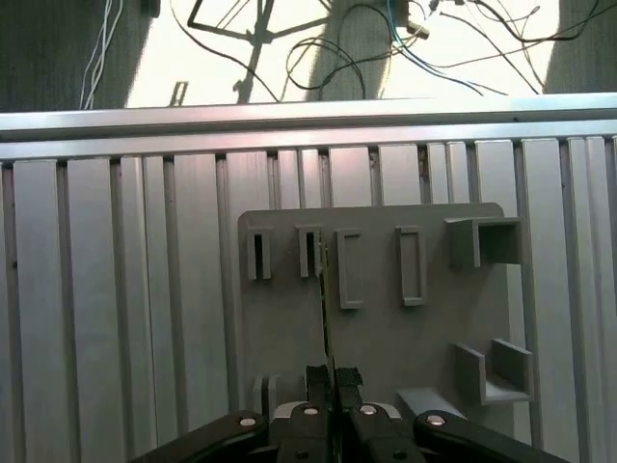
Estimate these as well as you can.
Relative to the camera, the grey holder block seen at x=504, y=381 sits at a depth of 27.4cm.
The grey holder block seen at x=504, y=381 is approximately 5.0cm in width.
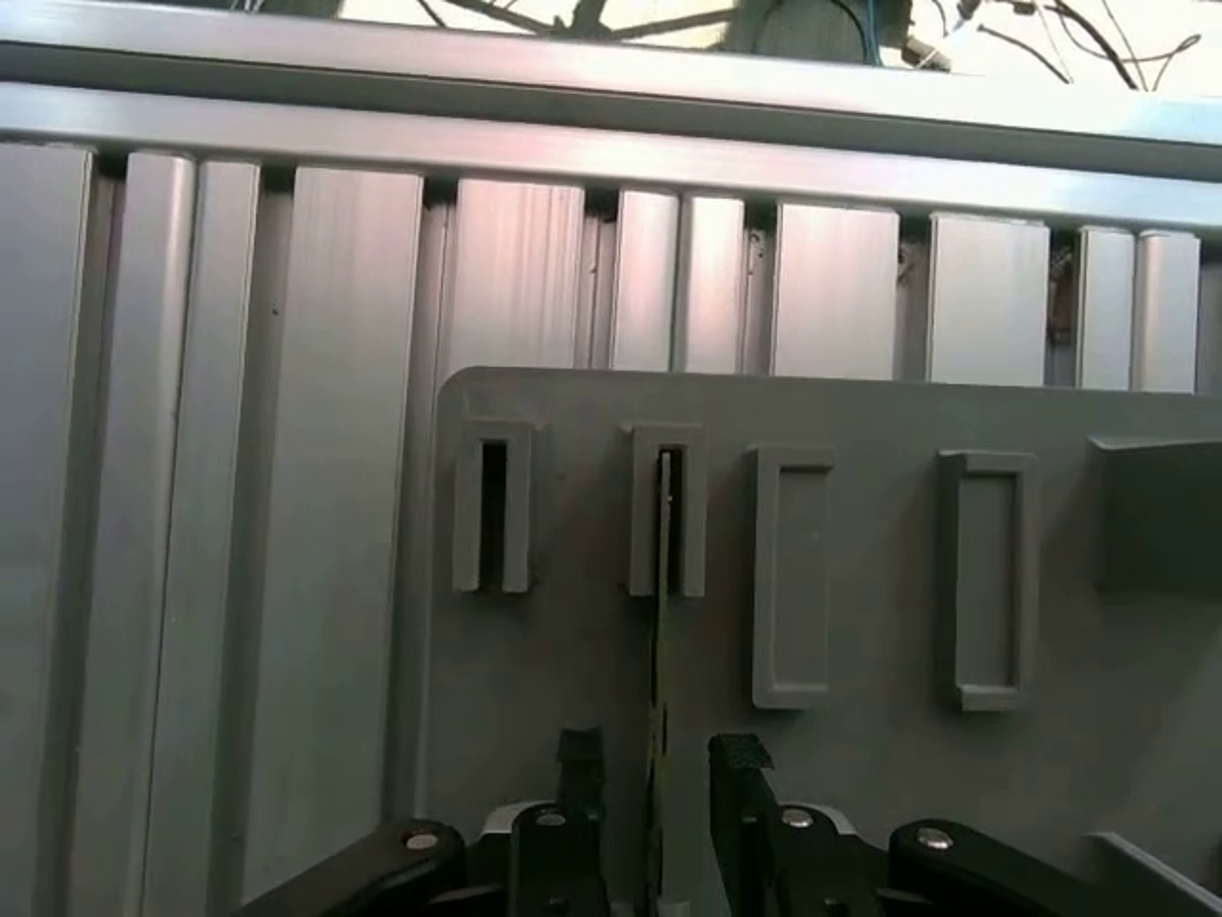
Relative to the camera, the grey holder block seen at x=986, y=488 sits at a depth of 17.2cm.
